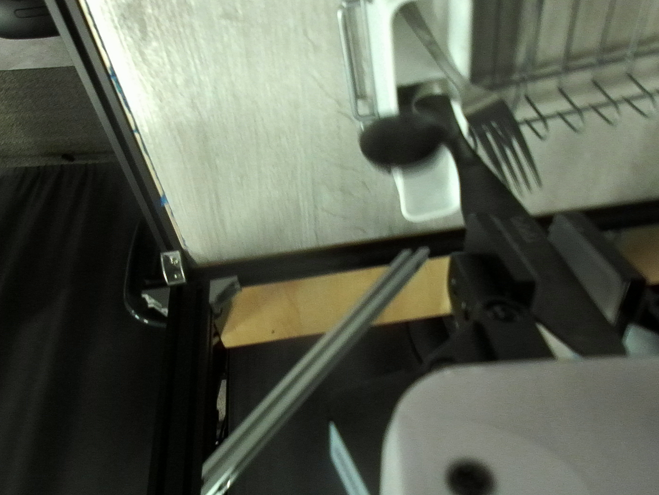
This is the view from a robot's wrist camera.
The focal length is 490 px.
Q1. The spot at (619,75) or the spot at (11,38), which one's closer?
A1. The spot at (619,75).

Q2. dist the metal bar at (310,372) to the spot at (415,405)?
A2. 0.352 m.

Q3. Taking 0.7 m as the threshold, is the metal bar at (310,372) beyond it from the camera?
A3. No.

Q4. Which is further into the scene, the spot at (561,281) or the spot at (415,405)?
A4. The spot at (561,281).

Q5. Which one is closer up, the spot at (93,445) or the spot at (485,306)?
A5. The spot at (485,306).

